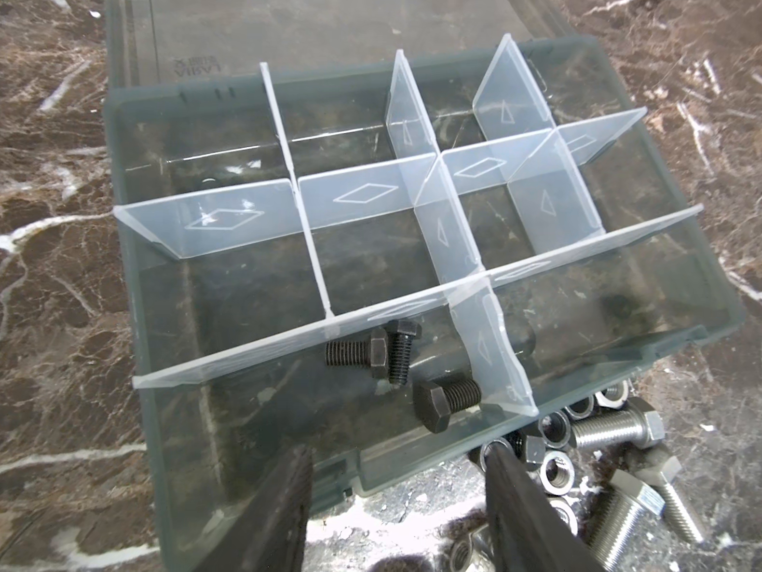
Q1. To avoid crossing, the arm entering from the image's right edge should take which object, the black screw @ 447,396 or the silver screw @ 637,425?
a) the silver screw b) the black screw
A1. a

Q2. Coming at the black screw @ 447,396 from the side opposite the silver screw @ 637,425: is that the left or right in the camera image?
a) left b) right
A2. a

